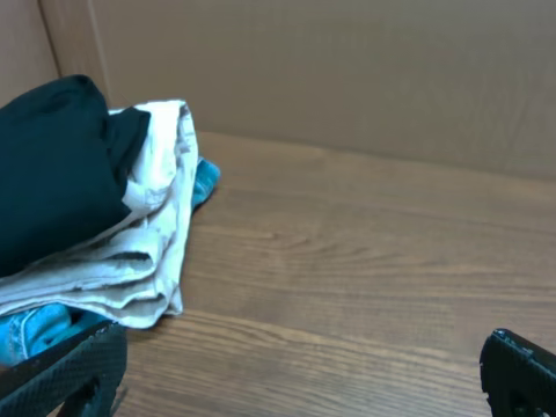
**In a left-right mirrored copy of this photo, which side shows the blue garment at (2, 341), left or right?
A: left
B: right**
B: right

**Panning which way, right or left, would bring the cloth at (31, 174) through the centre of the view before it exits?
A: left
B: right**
A: left

